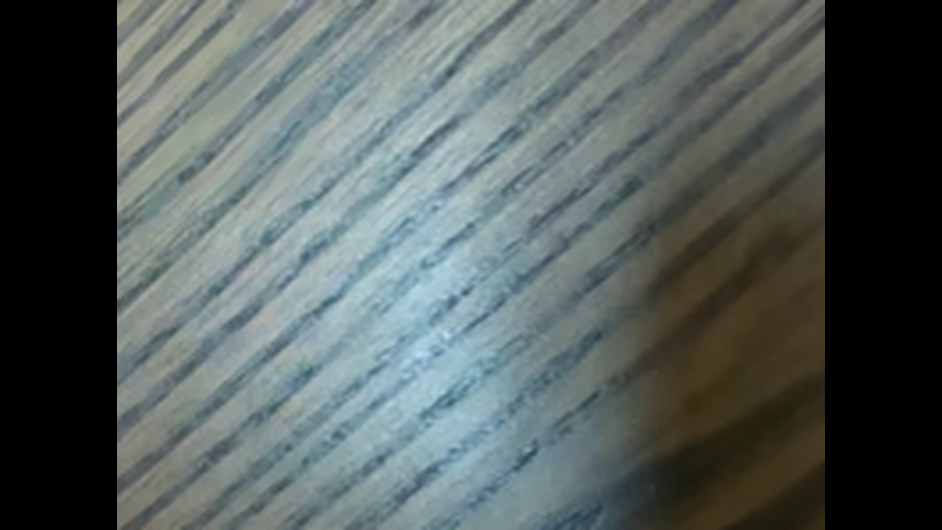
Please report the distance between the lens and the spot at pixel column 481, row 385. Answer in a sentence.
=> The distance from the camera to the spot at pixel column 481, row 385 is 4.2 inches.
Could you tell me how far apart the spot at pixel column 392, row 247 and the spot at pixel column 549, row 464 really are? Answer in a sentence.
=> The real-world distance between the spot at pixel column 392, row 247 and the spot at pixel column 549, row 464 is approximately 1.0 inches.
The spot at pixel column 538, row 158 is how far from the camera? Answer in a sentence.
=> Relative to the camera, the spot at pixel column 538, row 158 sits at a depth of 4.3 inches.
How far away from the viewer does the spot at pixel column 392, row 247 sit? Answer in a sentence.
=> Along the camera's viewing axis, the spot at pixel column 392, row 247 is 4.3 inches out.
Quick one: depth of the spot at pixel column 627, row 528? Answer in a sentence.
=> Relative to the camera, the spot at pixel column 627, row 528 sits at a depth of 4.2 inches.
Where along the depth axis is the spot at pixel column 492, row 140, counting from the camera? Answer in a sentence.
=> The spot at pixel column 492, row 140 has a depth from the camera of 4.3 inches.
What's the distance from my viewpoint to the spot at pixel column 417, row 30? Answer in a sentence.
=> The z-distance from the camera to the spot at pixel column 417, row 30 is 4.3 inches.
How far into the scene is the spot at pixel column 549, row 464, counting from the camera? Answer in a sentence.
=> Looking through the camera, the spot at pixel column 549, row 464 is about 4.2 inches away.
